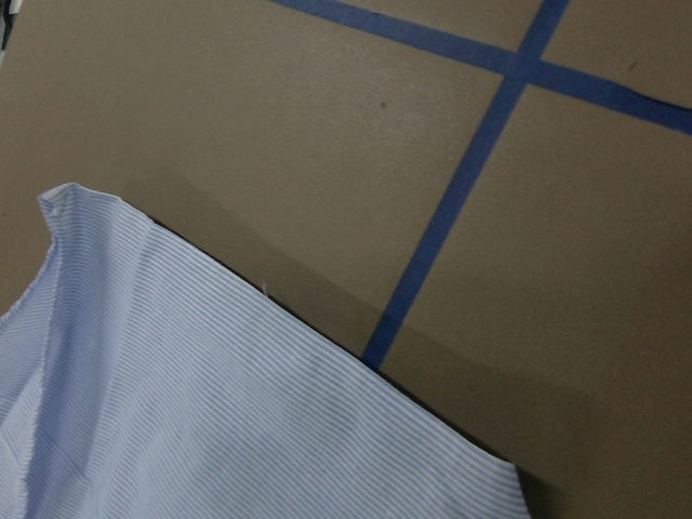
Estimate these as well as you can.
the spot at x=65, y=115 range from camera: 35.6 centimeters.
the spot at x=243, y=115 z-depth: 27.4 centimeters.
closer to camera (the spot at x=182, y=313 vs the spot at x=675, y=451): The spot at x=675, y=451.
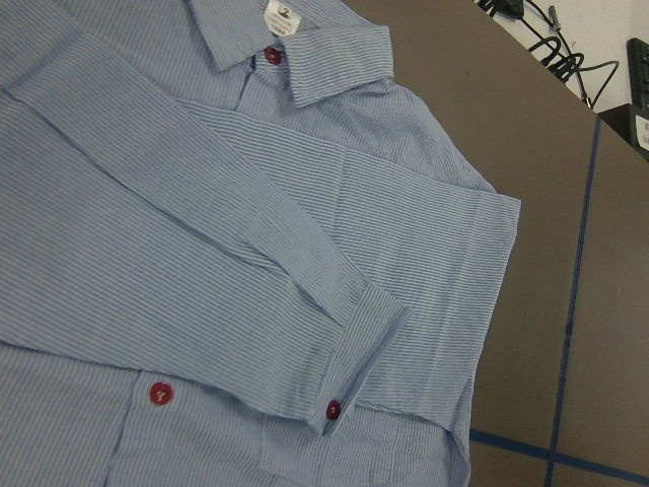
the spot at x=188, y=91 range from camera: 30.3 centimeters.
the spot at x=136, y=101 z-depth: 28.4 centimeters.
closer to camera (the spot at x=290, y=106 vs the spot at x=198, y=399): The spot at x=198, y=399.
